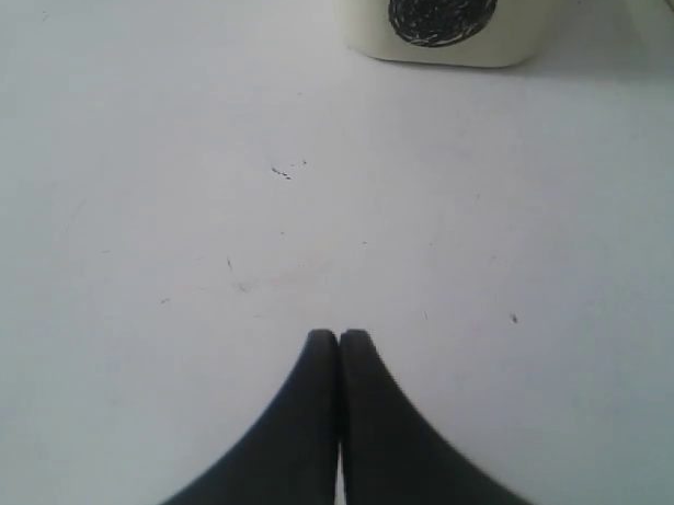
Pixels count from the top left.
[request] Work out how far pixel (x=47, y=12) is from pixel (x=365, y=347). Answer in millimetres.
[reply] They're about 437 mm apart.
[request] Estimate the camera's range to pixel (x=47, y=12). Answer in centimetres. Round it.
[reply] Maybe 41 cm.
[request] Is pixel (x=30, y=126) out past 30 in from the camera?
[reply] nope
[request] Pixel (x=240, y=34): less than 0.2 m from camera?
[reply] nope
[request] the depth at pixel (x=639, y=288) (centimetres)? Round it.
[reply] Around 27 cm.
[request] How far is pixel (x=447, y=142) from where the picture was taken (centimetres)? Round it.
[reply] The depth is 33 cm.
